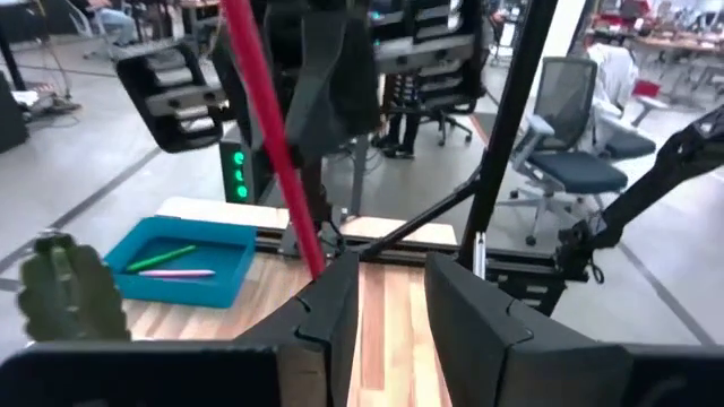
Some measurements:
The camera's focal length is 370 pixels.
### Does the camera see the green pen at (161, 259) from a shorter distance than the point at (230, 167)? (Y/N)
Y.

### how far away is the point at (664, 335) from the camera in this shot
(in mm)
The camera is 1902 mm from the point at (664, 335).

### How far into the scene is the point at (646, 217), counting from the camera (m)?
2.966 m or so.

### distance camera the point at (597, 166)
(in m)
The depth is 2.373 m.

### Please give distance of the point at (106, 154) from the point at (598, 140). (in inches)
approx 153.9 in

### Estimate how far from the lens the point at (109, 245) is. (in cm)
Depth: 214.1 cm.

